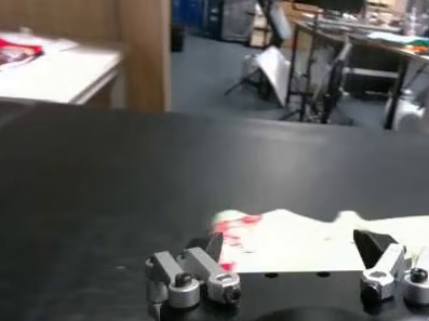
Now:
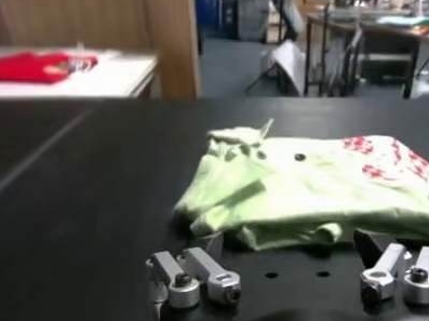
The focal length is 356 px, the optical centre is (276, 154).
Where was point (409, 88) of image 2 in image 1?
[394, 107]
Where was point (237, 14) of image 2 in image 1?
[222, 14]
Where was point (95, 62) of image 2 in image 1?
[40, 52]
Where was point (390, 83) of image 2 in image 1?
[373, 99]
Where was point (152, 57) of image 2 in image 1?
[116, 53]
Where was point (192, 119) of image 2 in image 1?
[145, 143]
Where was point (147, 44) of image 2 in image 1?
[114, 37]
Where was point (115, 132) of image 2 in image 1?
[29, 156]
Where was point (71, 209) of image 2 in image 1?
out of view
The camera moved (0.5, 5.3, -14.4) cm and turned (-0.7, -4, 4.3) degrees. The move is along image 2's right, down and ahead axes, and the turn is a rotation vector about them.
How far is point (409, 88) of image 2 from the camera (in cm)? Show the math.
In image 1: (394, 107)
Lens distortion: small
Without the rotation = (394, 107) rotated by (0.7, 4, -4.3) degrees = (418, 91)
Shift in x = 418 − 409 = 9 px, too small to triangulate
Depth ≈ 251.9 cm
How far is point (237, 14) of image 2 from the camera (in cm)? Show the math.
In image 1: (222, 14)
Lens distortion: small
Without the rotation = (222, 14) rotated by (0.7, 4, -4.3) degrees = (237, 14)
Shift in x = 237 − 237 = 0 px, too small to triangulate
Depth ≈ 620.8 cm
